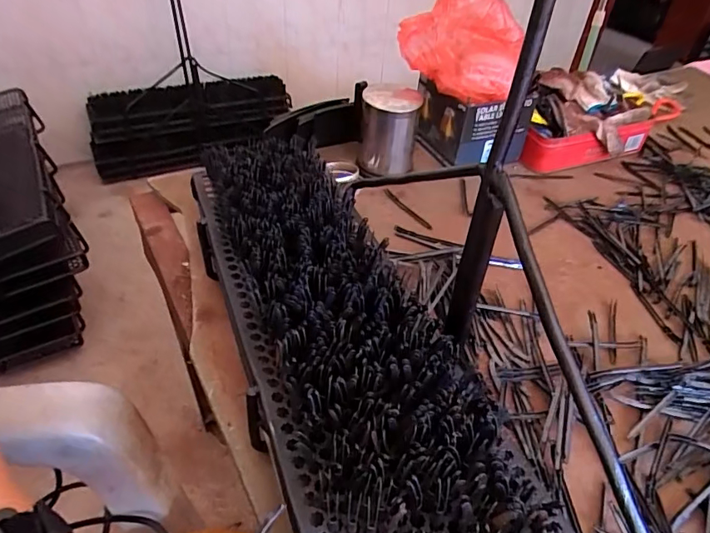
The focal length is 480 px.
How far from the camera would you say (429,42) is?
26.15 inches

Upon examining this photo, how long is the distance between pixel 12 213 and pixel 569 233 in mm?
1183

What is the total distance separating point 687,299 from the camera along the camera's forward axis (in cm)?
54.5

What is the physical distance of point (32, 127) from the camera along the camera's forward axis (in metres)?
1.124

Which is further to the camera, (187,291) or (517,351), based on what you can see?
(187,291)

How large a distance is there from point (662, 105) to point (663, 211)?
0.371m

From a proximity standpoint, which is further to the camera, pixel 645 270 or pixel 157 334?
pixel 157 334

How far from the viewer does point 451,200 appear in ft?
2.205

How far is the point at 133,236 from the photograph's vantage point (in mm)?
1389

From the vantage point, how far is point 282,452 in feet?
0.985

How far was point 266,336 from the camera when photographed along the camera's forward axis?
0.372m

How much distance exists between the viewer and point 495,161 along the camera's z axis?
0.268m

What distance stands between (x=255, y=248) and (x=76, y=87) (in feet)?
4.271

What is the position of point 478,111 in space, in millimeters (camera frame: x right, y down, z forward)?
(170, -212, 653)

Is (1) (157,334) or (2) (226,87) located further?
(2) (226,87)

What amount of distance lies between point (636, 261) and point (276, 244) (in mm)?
457

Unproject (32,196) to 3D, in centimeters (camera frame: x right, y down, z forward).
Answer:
(-72.6, -15.7, 113.7)

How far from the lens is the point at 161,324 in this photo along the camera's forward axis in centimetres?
117.0

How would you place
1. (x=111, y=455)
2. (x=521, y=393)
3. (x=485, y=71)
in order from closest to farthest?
(x=111, y=455)
(x=521, y=393)
(x=485, y=71)

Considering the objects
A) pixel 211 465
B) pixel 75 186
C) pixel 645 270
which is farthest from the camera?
pixel 75 186

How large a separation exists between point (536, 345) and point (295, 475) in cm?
29.8

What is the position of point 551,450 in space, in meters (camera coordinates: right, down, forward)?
(0.166, 0.154, 0.396)

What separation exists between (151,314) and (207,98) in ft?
2.299
